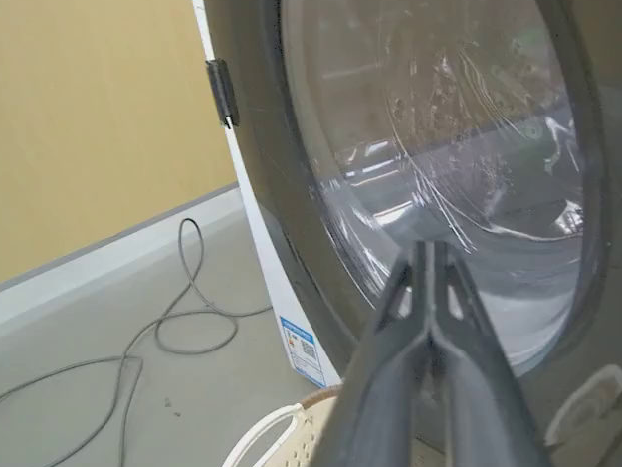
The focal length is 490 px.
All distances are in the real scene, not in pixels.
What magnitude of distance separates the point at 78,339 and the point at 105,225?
0.246 meters

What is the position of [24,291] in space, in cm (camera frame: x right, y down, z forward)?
(-54.0, 11.1, 107.0)

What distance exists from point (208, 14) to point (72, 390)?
26.89 inches

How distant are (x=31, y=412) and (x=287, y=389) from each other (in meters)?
0.400

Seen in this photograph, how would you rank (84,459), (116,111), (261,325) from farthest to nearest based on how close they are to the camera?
(116,111), (261,325), (84,459)

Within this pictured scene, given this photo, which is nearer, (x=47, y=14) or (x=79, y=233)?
(x=47, y=14)

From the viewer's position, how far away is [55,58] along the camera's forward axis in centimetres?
96.0

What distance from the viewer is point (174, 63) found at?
42.61 inches

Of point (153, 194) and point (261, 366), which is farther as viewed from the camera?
point (153, 194)

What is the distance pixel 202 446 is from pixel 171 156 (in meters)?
0.647

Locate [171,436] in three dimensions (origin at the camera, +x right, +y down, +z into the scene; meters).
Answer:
(-0.193, 0.289, 0.752)

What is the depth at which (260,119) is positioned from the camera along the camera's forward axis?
17.82 inches

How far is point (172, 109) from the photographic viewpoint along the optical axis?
3.668ft

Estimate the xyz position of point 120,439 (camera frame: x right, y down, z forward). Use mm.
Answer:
(-265, 295, 769)

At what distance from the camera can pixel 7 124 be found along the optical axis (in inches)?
37.60

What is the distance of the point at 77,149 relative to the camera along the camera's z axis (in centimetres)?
103.6

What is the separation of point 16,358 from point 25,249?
0.203 m

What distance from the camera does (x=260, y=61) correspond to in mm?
419

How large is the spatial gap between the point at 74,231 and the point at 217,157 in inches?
13.09

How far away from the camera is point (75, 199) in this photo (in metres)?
1.066

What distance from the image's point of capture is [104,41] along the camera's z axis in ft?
3.268

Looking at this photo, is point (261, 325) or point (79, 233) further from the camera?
point (79, 233)

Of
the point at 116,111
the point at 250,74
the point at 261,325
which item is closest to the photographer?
the point at 250,74
